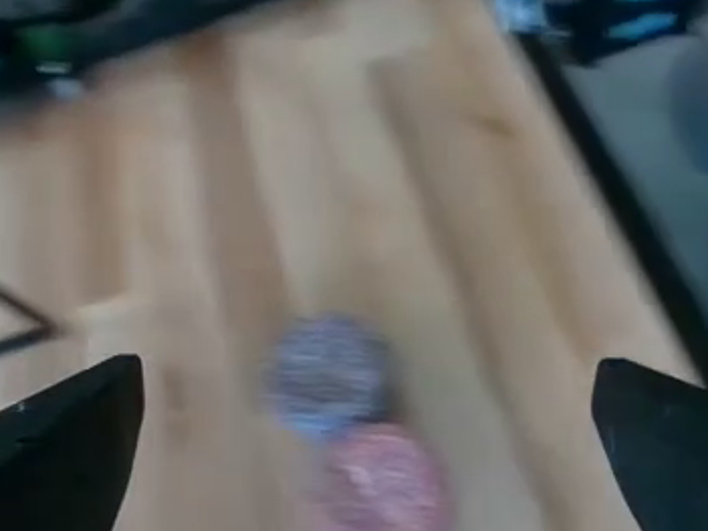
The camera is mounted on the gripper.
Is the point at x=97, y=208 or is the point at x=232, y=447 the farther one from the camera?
the point at x=97, y=208
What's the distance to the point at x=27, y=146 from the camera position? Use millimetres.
477 mm
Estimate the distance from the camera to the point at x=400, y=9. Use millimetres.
475 mm
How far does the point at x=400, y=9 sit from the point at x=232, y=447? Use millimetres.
324 mm
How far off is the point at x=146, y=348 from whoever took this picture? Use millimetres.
385 mm
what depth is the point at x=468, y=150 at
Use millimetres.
412 mm
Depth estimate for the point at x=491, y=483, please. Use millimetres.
321 mm
